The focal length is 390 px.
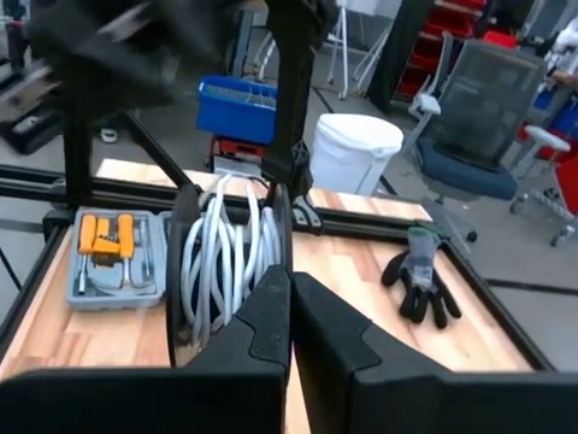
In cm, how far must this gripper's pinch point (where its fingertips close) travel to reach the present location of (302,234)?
64.0

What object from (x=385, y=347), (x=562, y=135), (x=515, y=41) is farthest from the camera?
(x=515, y=41)

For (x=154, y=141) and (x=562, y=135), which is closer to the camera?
(x=154, y=141)

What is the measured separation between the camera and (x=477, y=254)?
7.949ft

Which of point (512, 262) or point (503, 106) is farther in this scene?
point (512, 262)

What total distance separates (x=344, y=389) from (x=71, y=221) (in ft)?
2.116

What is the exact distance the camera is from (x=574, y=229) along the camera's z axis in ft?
9.178

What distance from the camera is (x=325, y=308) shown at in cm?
8.1

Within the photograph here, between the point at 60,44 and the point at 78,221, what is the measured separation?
0.464 metres

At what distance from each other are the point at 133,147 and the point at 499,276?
7.441 ft

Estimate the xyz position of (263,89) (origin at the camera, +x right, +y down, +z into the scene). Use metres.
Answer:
(-0.156, -0.733, 2.248)

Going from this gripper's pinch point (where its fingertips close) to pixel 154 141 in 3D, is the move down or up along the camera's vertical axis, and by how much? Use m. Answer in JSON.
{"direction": "up", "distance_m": 0.141}

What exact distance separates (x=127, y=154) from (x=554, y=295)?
2556 millimetres

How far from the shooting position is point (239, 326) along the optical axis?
0.070 meters

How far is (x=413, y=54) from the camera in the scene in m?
4.277

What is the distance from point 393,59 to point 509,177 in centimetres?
259.5

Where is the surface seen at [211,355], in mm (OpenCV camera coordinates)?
(-12, 22, 60)

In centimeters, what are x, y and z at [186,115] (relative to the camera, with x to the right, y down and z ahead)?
(-78.1, -76.5, 287.4)

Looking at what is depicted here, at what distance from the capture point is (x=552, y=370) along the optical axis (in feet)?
1.972

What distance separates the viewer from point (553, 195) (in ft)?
10.052

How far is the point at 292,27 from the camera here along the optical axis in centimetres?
50.2

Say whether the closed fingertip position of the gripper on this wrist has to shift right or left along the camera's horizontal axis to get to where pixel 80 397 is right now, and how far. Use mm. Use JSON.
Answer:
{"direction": "left", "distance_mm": 19}

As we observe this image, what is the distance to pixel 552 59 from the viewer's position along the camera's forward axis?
2901 mm

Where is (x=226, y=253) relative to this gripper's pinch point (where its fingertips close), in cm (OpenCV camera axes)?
(-1.9, -0.8, 0.2)

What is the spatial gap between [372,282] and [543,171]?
300.8 centimetres

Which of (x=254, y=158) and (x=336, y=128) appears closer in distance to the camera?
(x=336, y=128)

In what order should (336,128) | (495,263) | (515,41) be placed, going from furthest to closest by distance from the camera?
1. (515,41)
2. (495,263)
3. (336,128)
